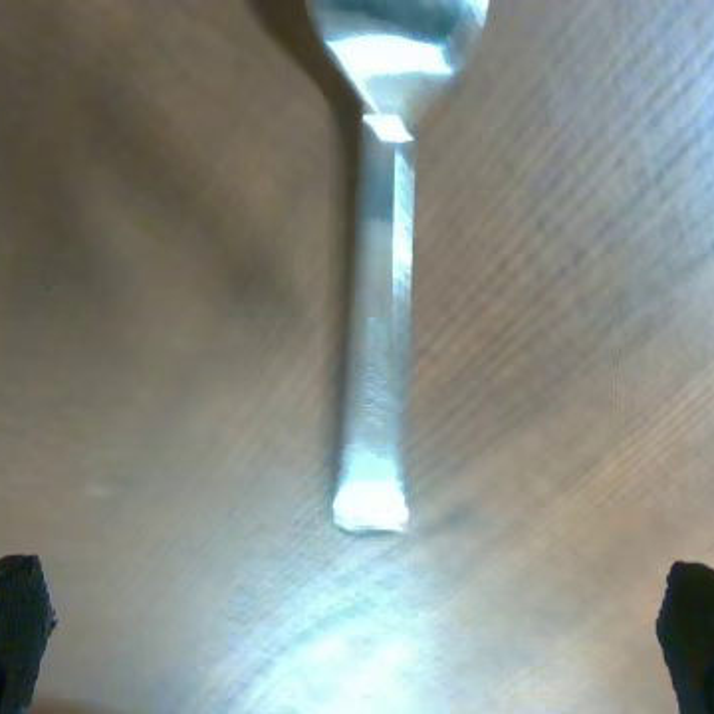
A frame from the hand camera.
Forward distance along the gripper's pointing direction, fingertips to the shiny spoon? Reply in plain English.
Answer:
Looks like 5.5 cm.
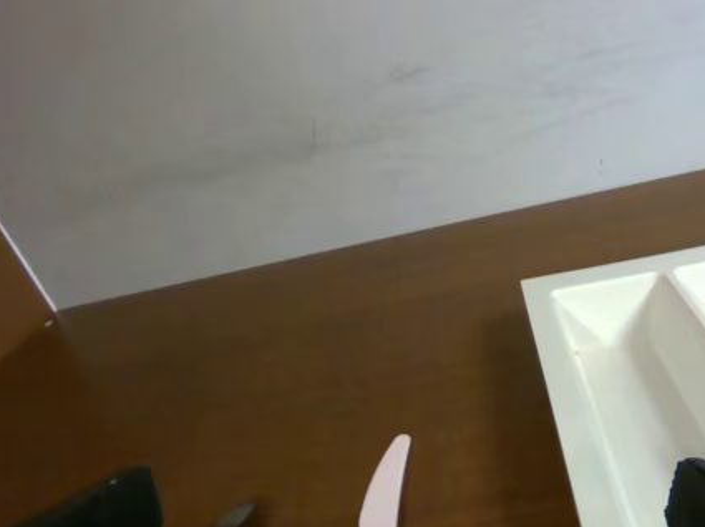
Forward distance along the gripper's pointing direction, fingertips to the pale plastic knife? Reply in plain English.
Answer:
Looks like 13.7 cm.
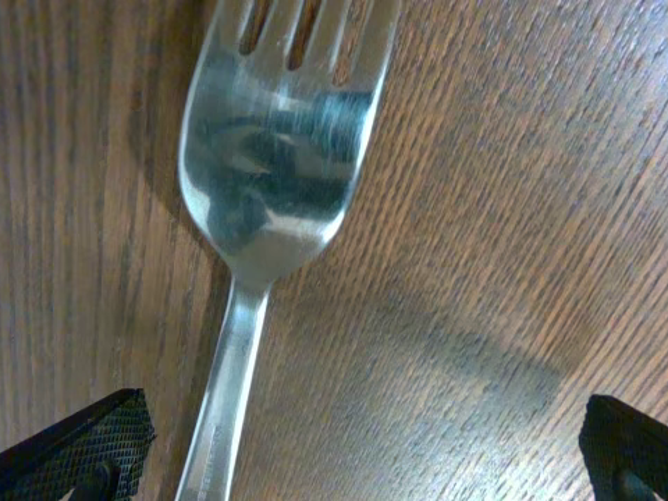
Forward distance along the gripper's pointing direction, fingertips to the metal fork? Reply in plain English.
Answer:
Looks like 0.9 cm.
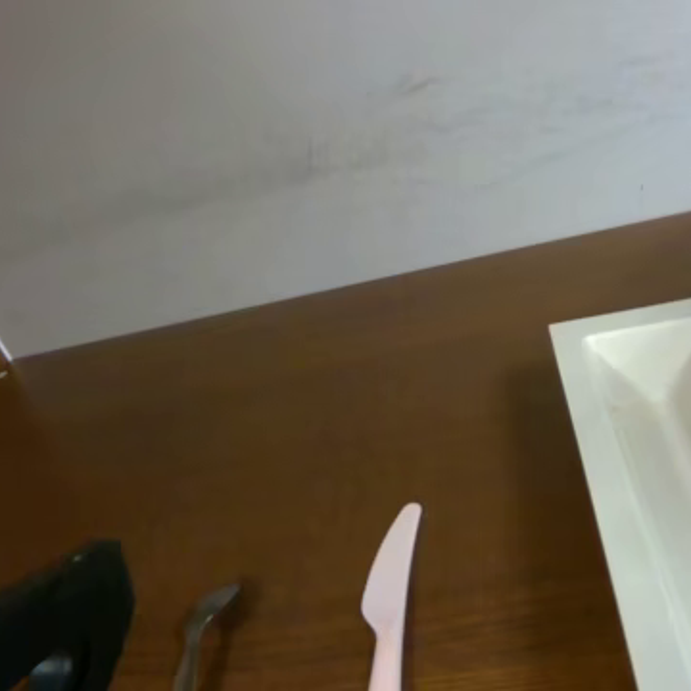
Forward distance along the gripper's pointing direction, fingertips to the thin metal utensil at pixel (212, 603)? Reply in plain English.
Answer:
Looks like 15.0 cm.
